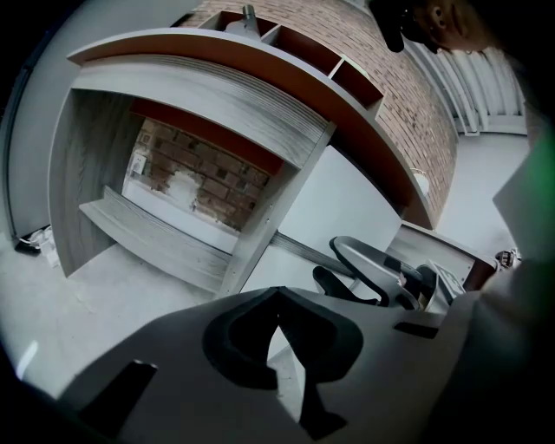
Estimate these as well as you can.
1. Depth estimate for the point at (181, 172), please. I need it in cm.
47.5 cm
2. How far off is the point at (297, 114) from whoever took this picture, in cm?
12.5 cm
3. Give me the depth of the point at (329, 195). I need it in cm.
14.9 cm
